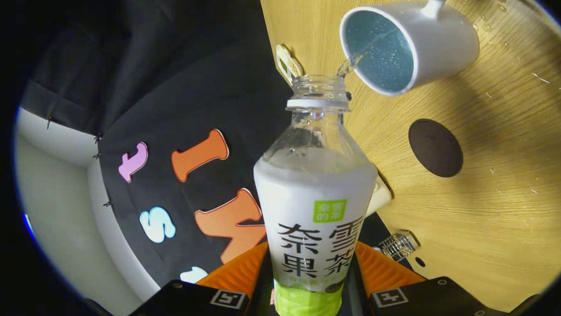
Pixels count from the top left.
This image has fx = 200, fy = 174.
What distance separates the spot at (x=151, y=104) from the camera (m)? 0.983 m
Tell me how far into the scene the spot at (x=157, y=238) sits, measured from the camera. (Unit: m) 0.845 m
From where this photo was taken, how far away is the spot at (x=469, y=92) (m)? 0.139 m
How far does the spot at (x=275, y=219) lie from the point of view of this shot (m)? 0.092 m
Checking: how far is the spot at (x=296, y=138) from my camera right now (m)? 0.093 m
